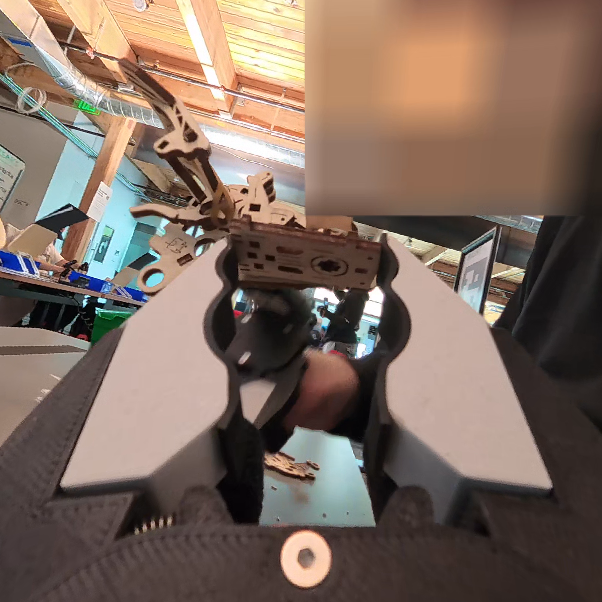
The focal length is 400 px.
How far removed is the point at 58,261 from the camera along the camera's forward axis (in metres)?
3.25

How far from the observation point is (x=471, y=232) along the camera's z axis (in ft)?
15.58

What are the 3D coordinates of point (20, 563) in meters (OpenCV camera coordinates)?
(-0.037, 0.034, 0.055)

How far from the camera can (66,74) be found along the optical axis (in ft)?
12.90

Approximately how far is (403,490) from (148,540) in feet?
0.12

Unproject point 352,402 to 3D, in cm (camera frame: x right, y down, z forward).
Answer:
(4.7, 8.9, 36.2)

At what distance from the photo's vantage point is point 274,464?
1.573 ft

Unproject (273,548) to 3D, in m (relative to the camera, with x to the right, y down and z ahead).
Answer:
(-0.003, 0.031, 0.052)

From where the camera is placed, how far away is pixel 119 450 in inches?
2.67

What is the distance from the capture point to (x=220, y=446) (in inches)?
2.86

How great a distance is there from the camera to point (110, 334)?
9.1 centimetres

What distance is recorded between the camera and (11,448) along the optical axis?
0.07 meters

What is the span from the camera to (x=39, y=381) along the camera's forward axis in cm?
55.9
